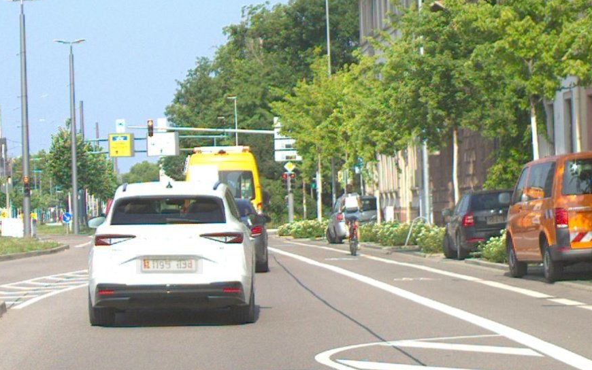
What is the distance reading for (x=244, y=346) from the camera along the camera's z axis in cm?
2316

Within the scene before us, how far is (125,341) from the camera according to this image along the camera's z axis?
2388 cm

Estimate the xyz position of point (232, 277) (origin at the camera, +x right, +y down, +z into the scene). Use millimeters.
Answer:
(-673, 977, 24610)

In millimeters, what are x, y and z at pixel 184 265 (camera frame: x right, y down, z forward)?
(-1181, 849, 24723)

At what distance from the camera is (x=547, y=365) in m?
20.3

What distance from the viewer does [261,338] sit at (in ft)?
79.4

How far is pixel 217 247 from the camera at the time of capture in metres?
24.6

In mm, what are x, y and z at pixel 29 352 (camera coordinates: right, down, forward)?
(-2592, 1625, 22590)

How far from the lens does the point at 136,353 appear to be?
73.7 ft

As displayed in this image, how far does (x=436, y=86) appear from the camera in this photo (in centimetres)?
5669

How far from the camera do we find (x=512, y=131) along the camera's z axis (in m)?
69.4

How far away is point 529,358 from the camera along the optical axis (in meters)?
21.1
